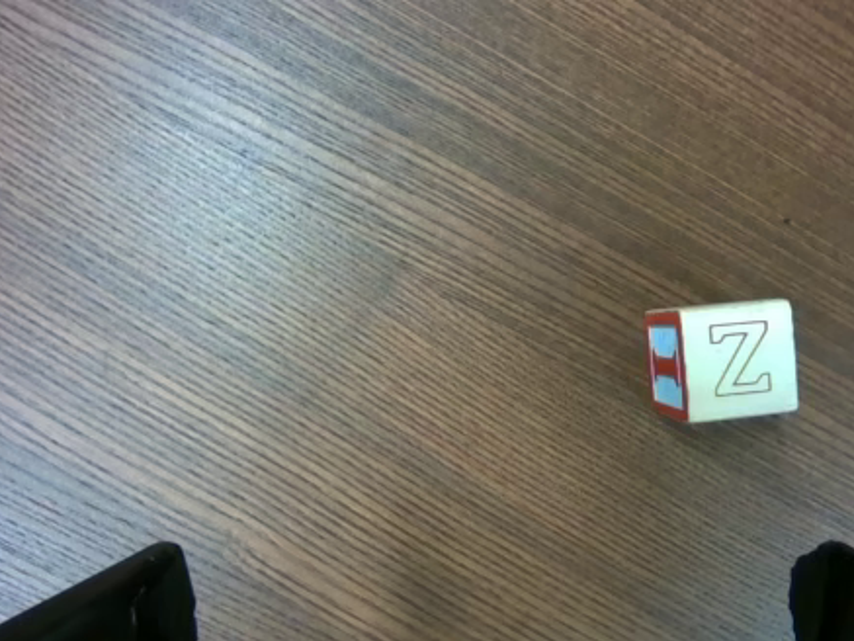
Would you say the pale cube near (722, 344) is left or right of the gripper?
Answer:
Right.
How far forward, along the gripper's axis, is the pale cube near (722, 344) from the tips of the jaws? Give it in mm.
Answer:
~77 millimetres.
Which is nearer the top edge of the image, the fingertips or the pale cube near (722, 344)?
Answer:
The pale cube near (722, 344).
